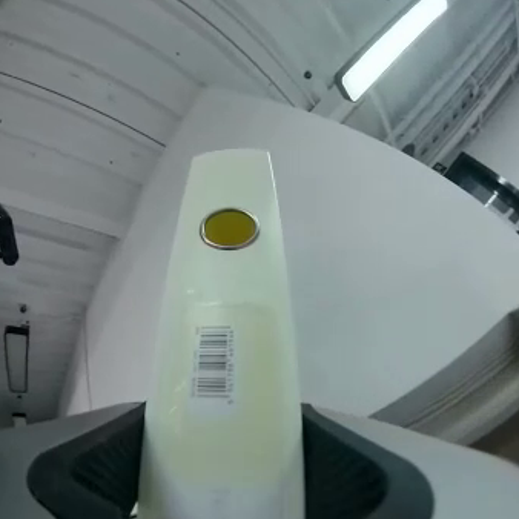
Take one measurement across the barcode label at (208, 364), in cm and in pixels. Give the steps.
Actual size ≈ 1.6 cm
Edge pixels: (194, 364), (234, 364)
Size in pixels = 234 - 194 = 40 px
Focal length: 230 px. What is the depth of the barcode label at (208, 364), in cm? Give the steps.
Depth = focal length · actual size / size in pixels = 230 · 1.6 / 40 = 9.2 cm
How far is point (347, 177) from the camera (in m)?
0.423
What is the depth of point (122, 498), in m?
0.064
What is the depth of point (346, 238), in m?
0.408
